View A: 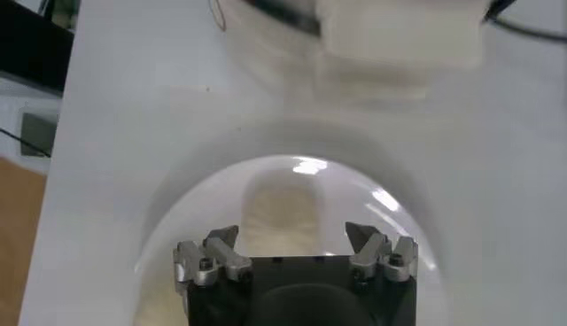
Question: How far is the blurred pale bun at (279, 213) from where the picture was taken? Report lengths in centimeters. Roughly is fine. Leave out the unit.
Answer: 31

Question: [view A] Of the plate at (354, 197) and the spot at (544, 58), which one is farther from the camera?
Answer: spot at (544, 58)

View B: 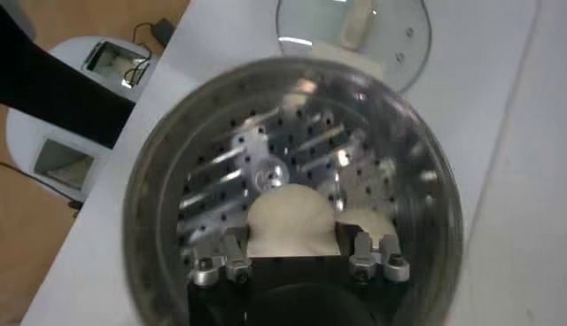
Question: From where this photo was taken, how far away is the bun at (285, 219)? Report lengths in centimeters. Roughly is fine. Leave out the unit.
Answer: 23

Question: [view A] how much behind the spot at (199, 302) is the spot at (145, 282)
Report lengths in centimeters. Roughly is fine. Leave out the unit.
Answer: 15

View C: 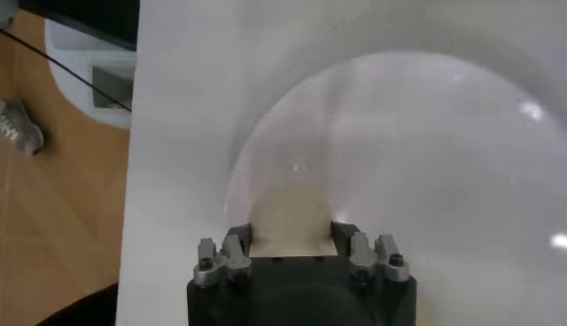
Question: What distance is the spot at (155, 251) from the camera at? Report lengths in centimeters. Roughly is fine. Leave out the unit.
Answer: 30

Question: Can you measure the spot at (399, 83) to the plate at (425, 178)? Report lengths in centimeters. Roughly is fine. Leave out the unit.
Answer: 9

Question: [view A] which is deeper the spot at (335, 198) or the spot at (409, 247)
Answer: spot at (335, 198)

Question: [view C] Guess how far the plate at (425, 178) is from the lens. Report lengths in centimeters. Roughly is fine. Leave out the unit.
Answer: 27

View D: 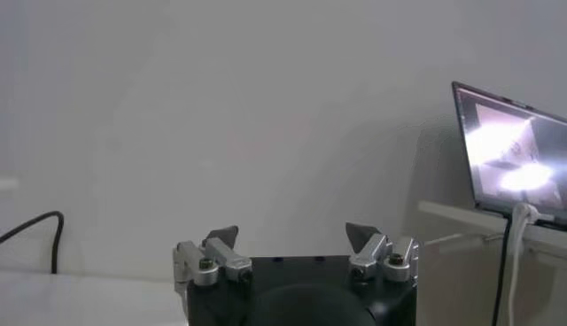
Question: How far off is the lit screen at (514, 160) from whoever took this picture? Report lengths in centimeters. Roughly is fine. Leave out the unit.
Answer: 58

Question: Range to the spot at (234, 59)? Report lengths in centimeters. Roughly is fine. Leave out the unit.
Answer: 52

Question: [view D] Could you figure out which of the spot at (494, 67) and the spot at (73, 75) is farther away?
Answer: spot at (494, 67)

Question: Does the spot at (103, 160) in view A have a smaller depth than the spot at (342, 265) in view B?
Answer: no

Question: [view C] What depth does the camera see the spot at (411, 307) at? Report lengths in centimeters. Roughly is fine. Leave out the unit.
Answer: 13

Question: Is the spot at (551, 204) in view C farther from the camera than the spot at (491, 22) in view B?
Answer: no

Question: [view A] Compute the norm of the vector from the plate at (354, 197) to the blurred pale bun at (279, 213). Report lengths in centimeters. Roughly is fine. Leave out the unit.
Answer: 8

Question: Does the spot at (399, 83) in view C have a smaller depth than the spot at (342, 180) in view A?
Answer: yes

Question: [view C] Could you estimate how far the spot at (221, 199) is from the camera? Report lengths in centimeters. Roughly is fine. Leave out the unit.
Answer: 30

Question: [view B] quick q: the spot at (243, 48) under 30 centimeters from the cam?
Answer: no

